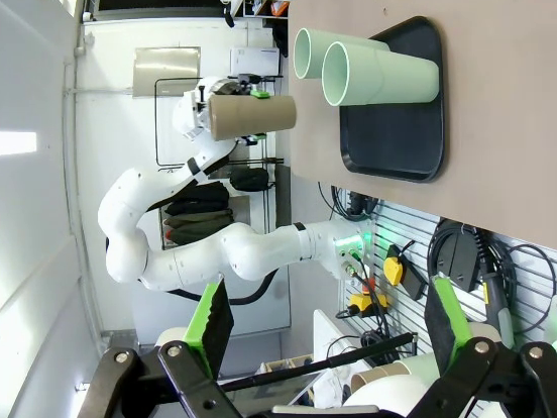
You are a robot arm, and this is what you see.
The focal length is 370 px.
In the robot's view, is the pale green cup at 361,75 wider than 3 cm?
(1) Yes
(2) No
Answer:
(1) Yes
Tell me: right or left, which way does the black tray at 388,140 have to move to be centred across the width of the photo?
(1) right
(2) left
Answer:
(2) left
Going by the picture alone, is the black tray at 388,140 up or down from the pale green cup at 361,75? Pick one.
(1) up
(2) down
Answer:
(2) down
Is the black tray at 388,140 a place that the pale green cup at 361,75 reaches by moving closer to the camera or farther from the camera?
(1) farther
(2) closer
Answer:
(1) farther
